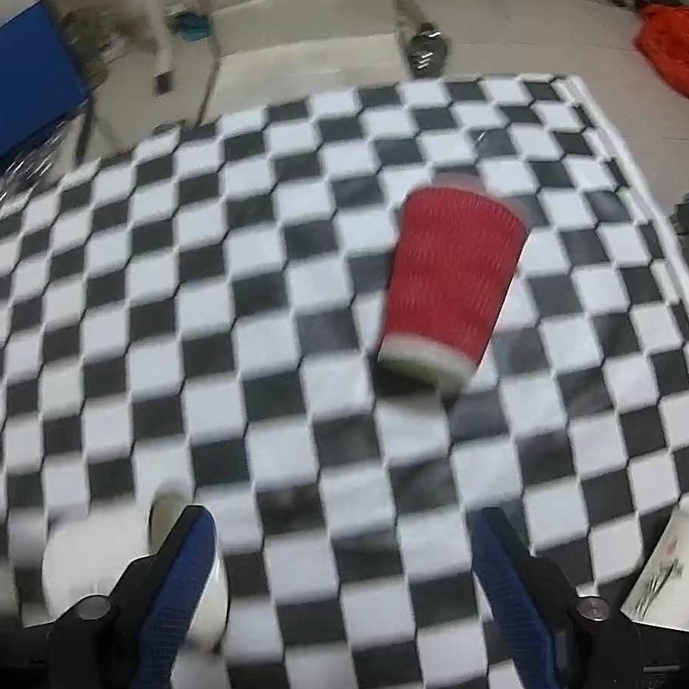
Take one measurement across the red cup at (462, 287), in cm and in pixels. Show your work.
True span ≈ 7.4 cm
Edges: (390, 265), (504, 300)
Apparent span = √((504 − 390)² + (300 − 265)²) = 119 px
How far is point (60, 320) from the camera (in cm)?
34.6
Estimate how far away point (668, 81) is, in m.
1.31
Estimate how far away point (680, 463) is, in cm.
29.4
